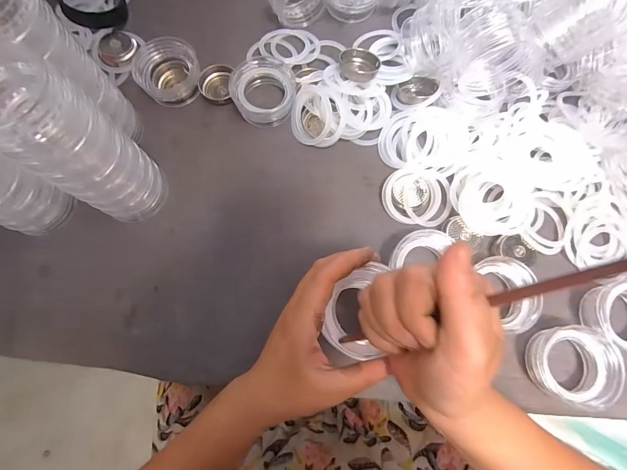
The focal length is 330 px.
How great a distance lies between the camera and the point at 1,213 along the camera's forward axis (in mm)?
305

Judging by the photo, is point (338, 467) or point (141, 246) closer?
point (141, 246)

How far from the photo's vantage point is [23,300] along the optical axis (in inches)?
12.92

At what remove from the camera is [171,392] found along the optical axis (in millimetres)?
451

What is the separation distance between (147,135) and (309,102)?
182mm

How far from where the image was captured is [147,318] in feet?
1.058

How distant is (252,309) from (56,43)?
0.265 metres

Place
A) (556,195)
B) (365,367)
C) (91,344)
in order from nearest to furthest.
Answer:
(365,367) → (91,344) → (556,195)

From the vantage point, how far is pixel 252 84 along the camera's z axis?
0.360 meters

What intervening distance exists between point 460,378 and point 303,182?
24.5 cm

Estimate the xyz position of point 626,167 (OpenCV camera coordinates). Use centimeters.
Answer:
(31.7, -6.8, 33.8)

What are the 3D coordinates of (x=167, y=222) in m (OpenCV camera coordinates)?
(-0.150, -0.013, 0.343)

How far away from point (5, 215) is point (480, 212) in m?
0.455

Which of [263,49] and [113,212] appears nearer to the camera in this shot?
[113,212]

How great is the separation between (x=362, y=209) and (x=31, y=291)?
34.5 centimetres

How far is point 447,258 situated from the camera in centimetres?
15.2

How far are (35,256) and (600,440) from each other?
0.930m

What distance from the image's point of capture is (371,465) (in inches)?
15.32

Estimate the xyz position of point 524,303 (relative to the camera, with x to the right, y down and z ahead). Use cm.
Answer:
(19.6, 6.4, 31.0)

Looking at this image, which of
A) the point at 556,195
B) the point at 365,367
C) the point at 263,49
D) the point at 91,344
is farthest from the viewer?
the point at 263,49

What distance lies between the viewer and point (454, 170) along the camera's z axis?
35.3cm

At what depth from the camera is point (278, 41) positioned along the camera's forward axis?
39.4 cm
